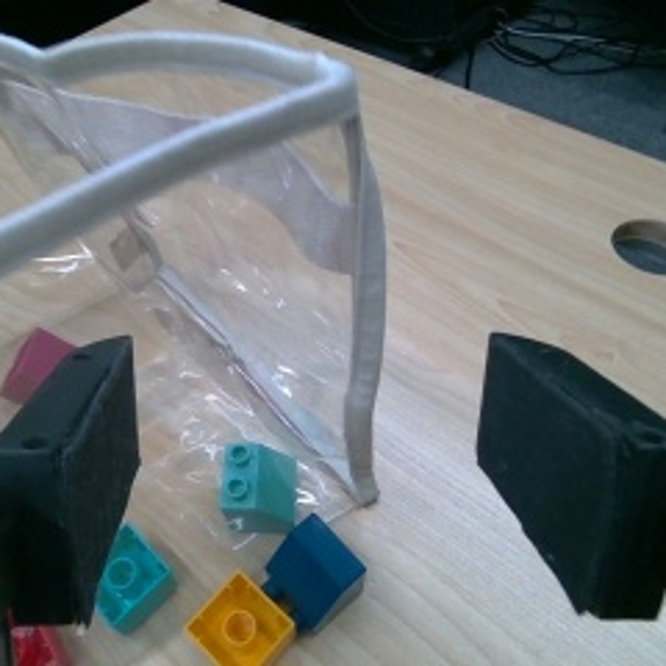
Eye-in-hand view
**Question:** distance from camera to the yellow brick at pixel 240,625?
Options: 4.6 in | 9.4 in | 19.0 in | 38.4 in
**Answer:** 9.4 in

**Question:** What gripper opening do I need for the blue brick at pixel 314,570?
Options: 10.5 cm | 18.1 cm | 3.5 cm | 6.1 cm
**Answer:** 3.5 cm

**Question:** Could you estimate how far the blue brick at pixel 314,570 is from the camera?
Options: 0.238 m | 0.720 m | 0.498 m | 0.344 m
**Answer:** 0.238 m

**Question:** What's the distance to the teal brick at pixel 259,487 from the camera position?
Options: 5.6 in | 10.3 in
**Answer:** 10.3 in

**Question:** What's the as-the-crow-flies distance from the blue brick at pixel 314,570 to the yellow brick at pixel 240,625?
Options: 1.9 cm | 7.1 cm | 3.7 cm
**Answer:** 3.7 cm

